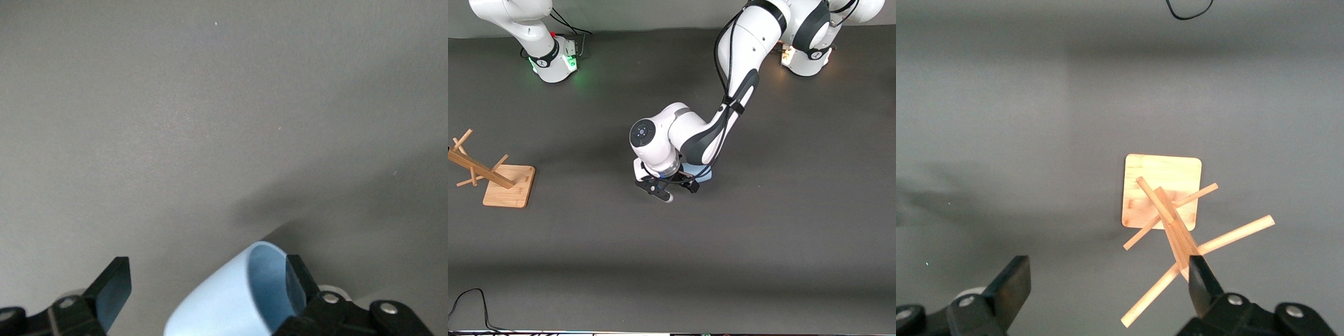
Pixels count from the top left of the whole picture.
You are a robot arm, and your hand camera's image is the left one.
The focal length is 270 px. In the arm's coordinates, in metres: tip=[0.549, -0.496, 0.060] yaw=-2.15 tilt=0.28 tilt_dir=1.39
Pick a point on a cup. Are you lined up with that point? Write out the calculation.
Cup: at (224, 308)
Where the gripper would land: (235, 228)
Offset right in the image ≈ 0.012 m (measured in the arm's xy plane; from this camera angle, the point appears left of the landing spot)
Offset up in the image ≈ -0.016 m
Image right, in the arm's axes = (cos(yaw), sin(yaw)) = (cos(-2.15), sin(-2.15)) = (-0.547, -0.837)
Image up, in the arm's axes = (-sin(yaw), cos(yaw)) = (0.837, -0.547)
Move = offset right × image right + offset up × image up = 0.012 × (-0.547, -0.837) + (-0.016) × (0.837, -0.547) = (-0.020, -0.001) m
New position = tip + move = (0.549, -0.496) + (-0.020, -0.001) = (0.529, -0.497) m
Distance to move = √((-0.020)² + (-0.001)²) = 0.02002 m
Lined up (within 0.02 m)? 0.02002 ≥ 0.02, so no
